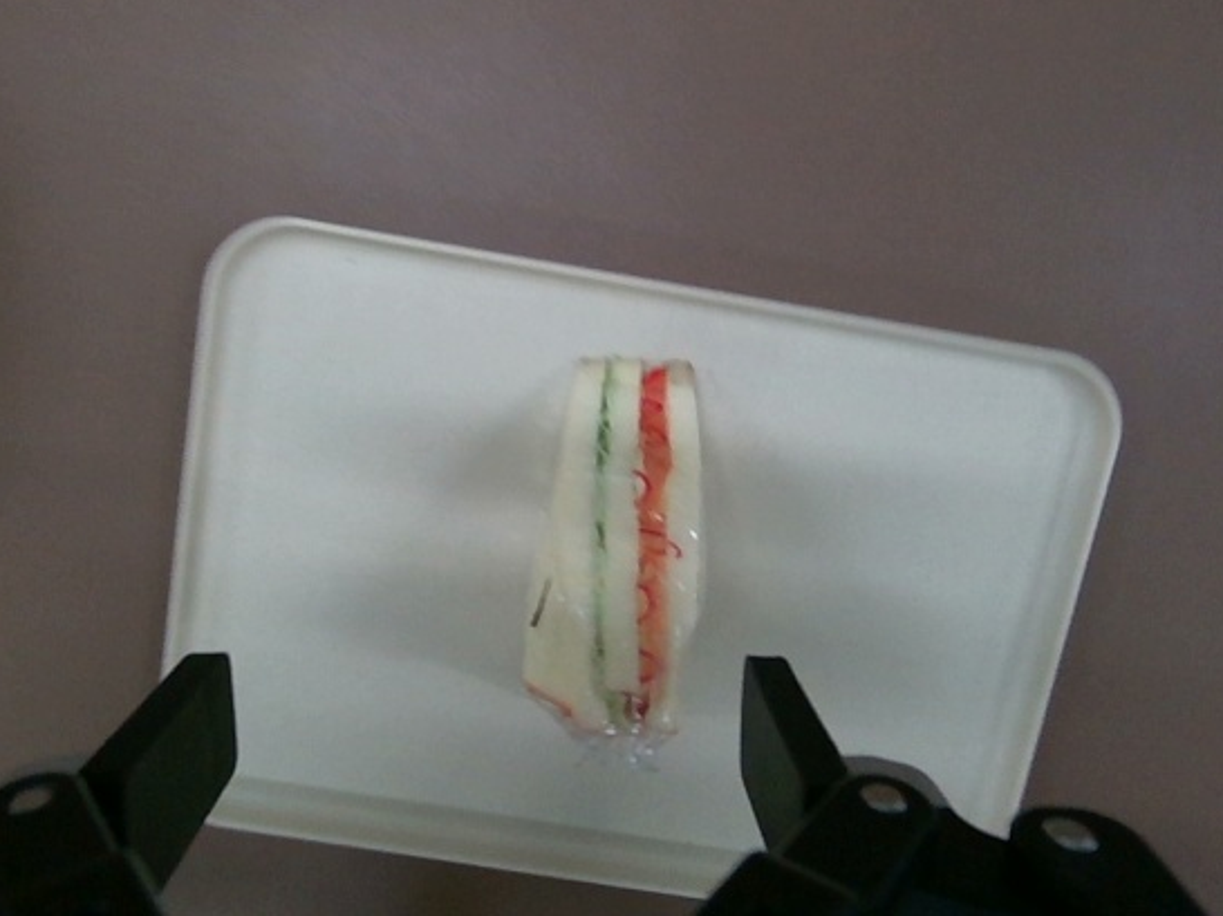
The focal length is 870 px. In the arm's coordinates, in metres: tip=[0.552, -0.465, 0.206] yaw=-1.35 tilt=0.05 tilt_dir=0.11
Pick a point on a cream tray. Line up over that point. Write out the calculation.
Cream tray: pixel (366, 511)
Going straight down, the gripper lands at: (525, 458)
Gap right in the image ≈ -0.066 m
Gap up in the image ≈ -0.022 m
Image right, in the arm's axes = (cos(yaw), sin(yaw)) = (cos(-1.35), sin(-1.35)) = (0.219, -0.976)
Image up, in the arm's axes = (-sin(yaw), cos(yaw)) = (0.976, 0.219)
Move = gap right × image right + gap up × image up = -0.066 × (0.219, -0.976) + (-0.022) × (0.976, 0.219) = (-0.036, 0.060) m
New position = tip + move = (0.552, -0.465) + (-0.036, 0.060) = (0.516, -0.405) m
Length of the move = √((-0.036)² + 0.060²) = 0.070 m
Already lined up (within 0.02 m)? 0.070 ≥ 0.02, so no
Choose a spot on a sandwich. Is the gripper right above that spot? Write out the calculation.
Sandwich: pixel (623, 538)
Going straight down, the gripper lands at: (525, 458)
Gap right in the image ≈ 0.038 m
Gap up in the image ≈ -0.023 m
Image right, in the arm's axes = (cos(yaw), sin(yaw)) = (cos(-1.35), sin(-1.35)) = (0.219, -0.976)
Image up, in the arm's axes = (-sin(yaw), cos(yaw)) = (0.976, 0.219)
Move = gap right × image right + gap up × image up = 0.038 × (0.219, -0.976) + (-0.023) × (0.976, 0.219) = (-0.014, -0.042) m
New position = tip + move = (0.552, -0.465) + (-0.014, -0.042) = (0.538, -0.507) m
Length of the move = √((-0.014)² + (-0.042)²) = 0.044 m
Lined up (within 0.02 m)? 0.044 ≥ 0.02, so no
